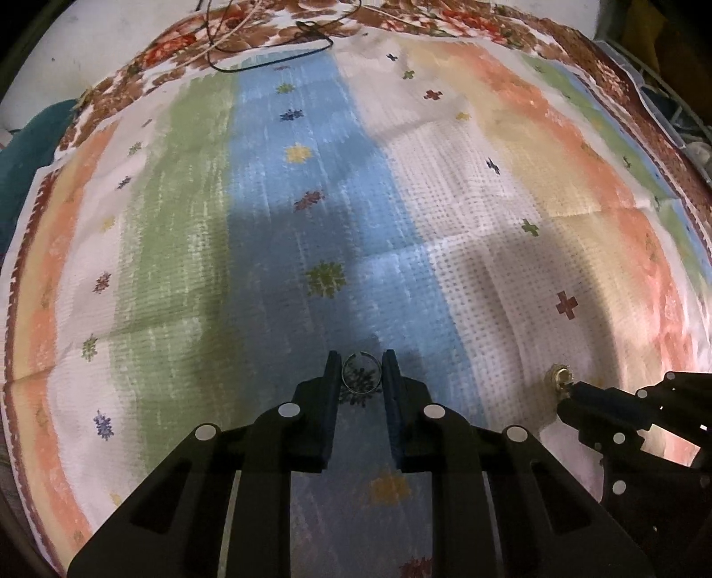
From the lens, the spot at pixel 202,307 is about 14.4 cm away.
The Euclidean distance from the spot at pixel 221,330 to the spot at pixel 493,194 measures 19.7 cm.
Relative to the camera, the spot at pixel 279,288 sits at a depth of 14.7 cm.
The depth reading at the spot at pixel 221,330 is 13.9 cm.
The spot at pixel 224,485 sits 5.0 cm from the camera.
